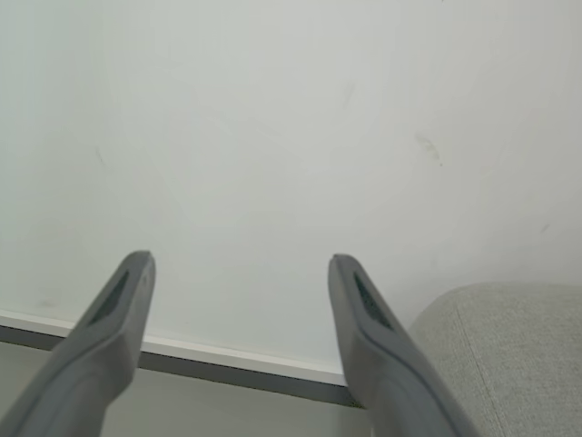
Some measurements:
viewer distance to pixel (x=187, y=352):
70.5 cm
real distance pixel (x=413, y=305) to pixel (x=86, y=342):
60.4 cm
camera-to-pixel (x=168, y=283) distance:
66.6 cm
pixel (x=86, y=342) camera distance:
7.6 cm
camera range to pixel (x=452, y=2):
48.7 cm
range to pixel (x=361, y=237):
60.2 cm
